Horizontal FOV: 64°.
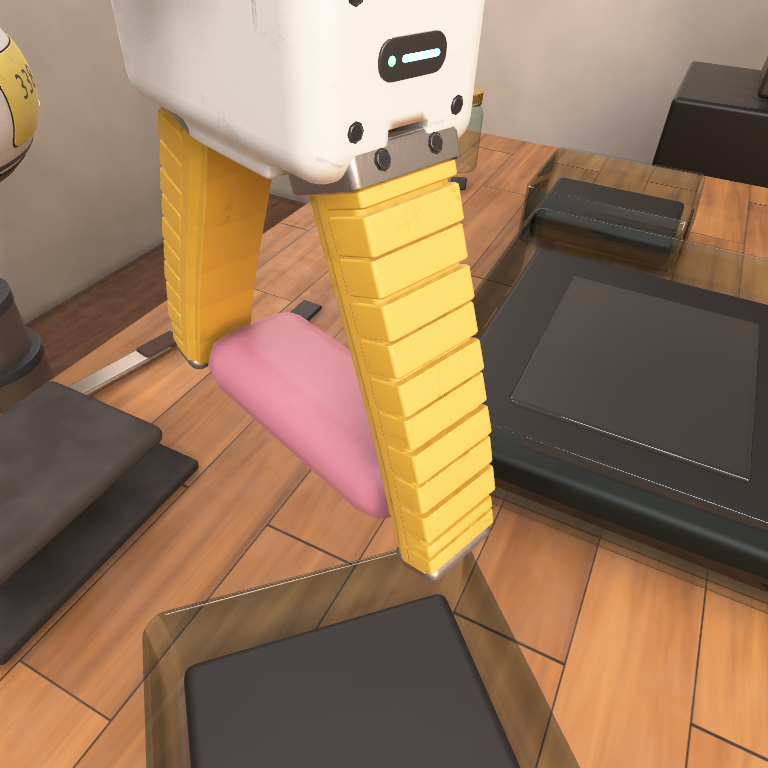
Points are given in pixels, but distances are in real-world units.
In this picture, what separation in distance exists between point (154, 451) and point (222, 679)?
0.261m

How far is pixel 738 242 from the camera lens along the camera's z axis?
99.2 centimetres

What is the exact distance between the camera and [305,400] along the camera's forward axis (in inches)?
8.56

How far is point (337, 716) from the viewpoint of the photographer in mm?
383

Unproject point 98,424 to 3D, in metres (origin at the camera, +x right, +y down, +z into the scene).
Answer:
(-0.251, 0.036, 0.535)

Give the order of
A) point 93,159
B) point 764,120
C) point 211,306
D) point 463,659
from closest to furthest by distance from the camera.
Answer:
point 211,306 < point 463,659 < point 764,120 < point 93,159

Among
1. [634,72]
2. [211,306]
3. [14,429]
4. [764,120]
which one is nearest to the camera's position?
[211,306]

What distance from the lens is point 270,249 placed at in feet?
3.038

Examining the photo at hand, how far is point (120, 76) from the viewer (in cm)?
202.7

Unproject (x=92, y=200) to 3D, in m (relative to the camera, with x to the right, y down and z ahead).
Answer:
(-0.996, -0.627, 2.083)

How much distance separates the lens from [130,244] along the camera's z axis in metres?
2.296

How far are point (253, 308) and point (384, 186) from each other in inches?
27.37

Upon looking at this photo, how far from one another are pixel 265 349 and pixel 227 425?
1.387ft

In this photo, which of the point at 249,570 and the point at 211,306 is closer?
the point at 211,306

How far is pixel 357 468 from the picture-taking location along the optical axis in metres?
0.199

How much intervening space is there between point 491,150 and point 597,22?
952 millimetres

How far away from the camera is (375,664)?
0.408m

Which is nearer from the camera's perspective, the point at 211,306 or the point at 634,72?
the point at 211,306

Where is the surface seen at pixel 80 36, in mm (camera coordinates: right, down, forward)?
(-925, -1059, 1857)

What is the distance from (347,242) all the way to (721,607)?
1.660 ft

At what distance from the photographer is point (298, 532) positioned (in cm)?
54.1
